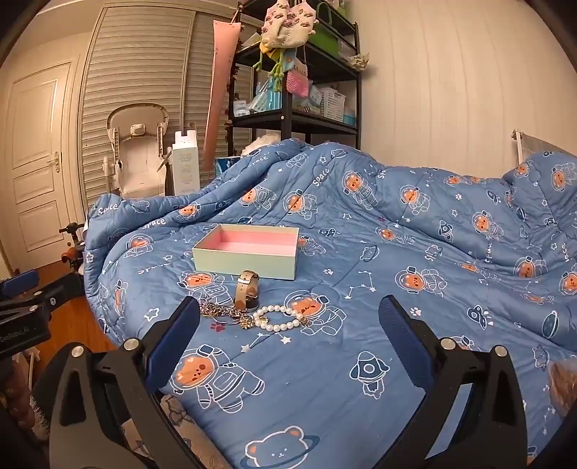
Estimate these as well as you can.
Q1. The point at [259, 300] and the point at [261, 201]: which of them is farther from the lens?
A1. the point at [261, 201]

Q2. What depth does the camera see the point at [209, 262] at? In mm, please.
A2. 404 mm

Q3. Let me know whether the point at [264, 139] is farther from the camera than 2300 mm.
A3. no

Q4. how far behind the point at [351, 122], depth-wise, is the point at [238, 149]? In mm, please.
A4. 655 mm

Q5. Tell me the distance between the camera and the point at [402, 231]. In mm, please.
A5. 605 mm

